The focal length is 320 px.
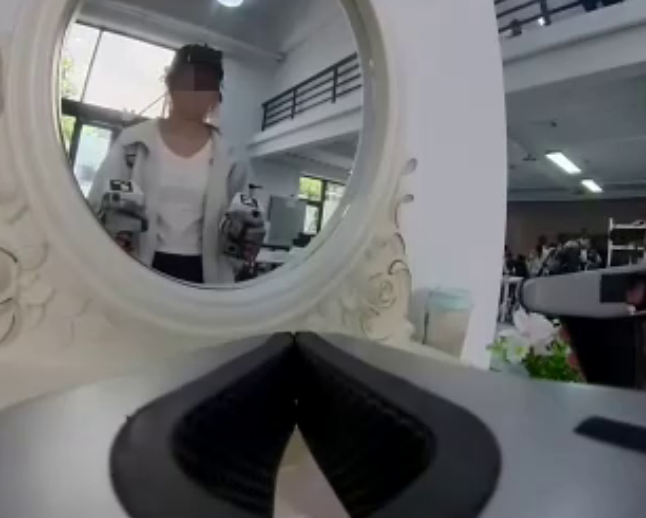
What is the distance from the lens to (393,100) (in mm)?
468

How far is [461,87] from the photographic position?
65.0 cm

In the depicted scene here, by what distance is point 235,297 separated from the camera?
380 millimetres

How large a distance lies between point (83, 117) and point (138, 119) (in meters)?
0.06

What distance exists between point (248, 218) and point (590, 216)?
663.6 cm

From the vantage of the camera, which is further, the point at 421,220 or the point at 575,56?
the point at 575,56

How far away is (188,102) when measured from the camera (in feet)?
1.08

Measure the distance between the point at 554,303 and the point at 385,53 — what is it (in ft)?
1.47

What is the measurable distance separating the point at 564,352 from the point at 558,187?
20.687 ft

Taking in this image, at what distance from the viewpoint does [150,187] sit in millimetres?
320

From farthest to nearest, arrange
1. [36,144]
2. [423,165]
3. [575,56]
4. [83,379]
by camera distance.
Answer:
[575,56], [423,165], [83,379], [36,144]

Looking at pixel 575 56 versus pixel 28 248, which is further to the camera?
pixel 575 56

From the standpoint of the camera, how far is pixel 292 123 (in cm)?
41.8

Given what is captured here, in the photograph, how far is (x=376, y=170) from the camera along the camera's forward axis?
47.3cm

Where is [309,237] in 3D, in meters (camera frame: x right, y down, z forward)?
(-0.019, -0.029, 0.452)

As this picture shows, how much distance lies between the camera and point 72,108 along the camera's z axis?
0.806 feet

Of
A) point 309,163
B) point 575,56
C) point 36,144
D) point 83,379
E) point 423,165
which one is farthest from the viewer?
point 575,56

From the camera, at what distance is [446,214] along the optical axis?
636 mm

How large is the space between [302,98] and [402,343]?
17.62 inches

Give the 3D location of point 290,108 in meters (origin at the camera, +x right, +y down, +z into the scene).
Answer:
(-0.045, -0.210, 0.412)

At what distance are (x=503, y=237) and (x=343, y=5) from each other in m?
0.77

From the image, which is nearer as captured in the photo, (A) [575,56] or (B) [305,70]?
(B) [305,70]

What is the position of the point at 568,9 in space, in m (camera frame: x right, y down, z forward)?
(2.492, -2.226, 2.065)
